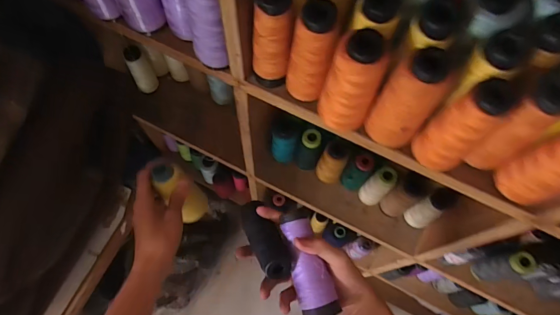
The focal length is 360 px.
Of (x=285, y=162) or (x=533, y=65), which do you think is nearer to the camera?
(x=533, y=65)

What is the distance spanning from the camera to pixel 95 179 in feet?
1.70

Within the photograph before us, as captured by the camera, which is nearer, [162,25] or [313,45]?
[313,45]

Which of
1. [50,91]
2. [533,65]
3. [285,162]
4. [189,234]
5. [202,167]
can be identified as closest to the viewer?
[533,65]

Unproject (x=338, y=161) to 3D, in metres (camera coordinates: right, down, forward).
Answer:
(0.099, 0.007, 0.628)

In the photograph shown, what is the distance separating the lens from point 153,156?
102.1 centimetres

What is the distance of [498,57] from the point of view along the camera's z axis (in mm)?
291

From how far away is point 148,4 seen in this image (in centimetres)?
39.2

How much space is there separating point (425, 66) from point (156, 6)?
11.20 inches

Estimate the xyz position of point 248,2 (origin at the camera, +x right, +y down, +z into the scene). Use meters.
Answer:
(-0.027, -0.132, 0.313)

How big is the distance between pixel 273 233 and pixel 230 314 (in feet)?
3.13

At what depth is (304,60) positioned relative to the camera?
340 mm

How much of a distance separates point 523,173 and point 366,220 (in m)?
0.37

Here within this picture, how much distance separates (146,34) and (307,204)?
41.9 cm

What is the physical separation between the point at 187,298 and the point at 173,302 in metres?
0.04

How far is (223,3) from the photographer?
0.31 m

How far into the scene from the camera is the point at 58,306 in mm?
578

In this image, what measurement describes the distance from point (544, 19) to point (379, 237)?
45.7 centimetres

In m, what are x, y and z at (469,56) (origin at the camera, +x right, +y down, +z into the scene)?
(0.155, -0.082, 0.311)

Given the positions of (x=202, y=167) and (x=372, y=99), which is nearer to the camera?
(x=372, y=99)

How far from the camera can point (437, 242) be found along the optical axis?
606 millimetres

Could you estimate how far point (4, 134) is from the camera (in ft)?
1.21

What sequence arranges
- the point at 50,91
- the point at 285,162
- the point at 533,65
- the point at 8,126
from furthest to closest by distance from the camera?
the point at 285,162 > the point at 50,91 > the point at 8,126 > the point at 533,65
